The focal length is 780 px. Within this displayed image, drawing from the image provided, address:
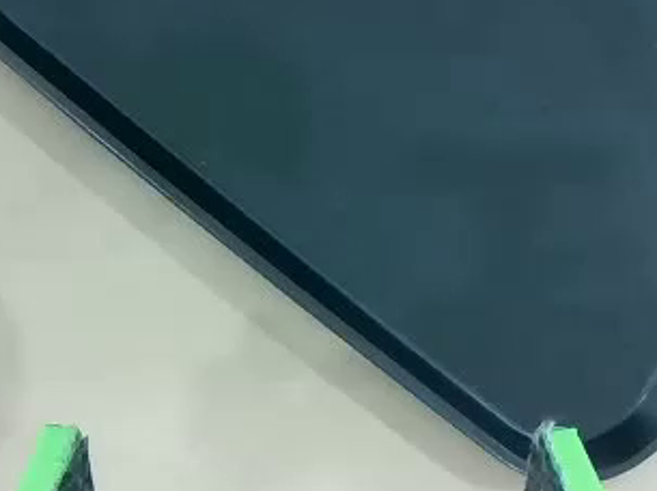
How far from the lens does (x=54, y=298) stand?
0.814 ft

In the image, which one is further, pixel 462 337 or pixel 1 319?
pixel 462 337

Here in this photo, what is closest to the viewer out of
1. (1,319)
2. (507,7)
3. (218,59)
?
(1,319)

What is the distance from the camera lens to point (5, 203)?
24.7 cm

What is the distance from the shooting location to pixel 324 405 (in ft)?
0.87

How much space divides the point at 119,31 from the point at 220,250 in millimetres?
85

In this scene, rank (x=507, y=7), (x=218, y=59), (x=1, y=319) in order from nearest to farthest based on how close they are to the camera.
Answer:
(x=1, y=319)
(x=218, y=59)
(x=507, y=7)

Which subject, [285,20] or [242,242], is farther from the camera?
[285,20]

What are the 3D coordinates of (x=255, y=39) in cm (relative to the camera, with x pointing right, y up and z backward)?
(-2.6, 7.3, -27.0)

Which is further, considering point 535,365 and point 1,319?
point 535,365

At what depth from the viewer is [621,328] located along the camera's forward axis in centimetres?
29.2

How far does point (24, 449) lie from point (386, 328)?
131 mm

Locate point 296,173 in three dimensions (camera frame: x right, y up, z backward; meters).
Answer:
(-0.011, 0.025, -0.268)

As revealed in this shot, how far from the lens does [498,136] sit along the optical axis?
11.32 inches

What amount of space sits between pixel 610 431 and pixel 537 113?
128mm

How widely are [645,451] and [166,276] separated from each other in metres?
0.19

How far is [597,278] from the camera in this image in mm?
291

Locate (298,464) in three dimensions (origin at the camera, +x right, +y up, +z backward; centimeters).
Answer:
(-1.0, -7.5, -26.1)

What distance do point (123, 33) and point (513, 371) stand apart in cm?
18.6

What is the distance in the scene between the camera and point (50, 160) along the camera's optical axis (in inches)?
9.92

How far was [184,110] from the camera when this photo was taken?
0.26 meters

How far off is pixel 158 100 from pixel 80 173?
3.7 cm

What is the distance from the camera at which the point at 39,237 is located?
24.9cm
